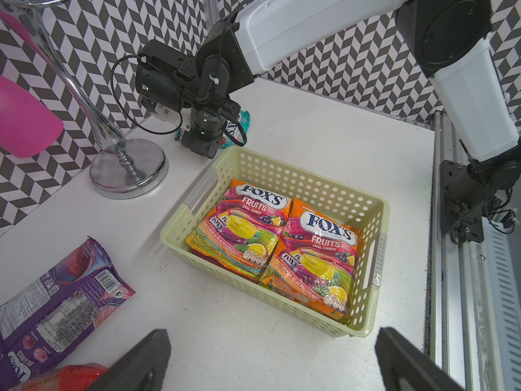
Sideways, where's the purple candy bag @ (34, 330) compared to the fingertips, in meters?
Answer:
Something like 0.302 meters left.
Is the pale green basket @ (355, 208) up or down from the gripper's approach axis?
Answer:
You'd move down.
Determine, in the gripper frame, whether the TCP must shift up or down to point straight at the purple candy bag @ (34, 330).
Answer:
It's down.
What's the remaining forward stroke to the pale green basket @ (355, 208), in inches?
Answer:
About 10.8 inches along the axis.
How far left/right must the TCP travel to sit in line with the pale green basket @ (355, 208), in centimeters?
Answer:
About 16.3 centimeters right, I think.
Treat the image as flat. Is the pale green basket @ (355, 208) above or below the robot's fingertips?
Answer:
The pale green basket @ (355, 208) appears above the robot's fingertips in the image.
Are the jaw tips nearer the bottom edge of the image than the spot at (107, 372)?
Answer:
No.
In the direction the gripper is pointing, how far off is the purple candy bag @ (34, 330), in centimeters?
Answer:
That'd be 12.8 centimeters.
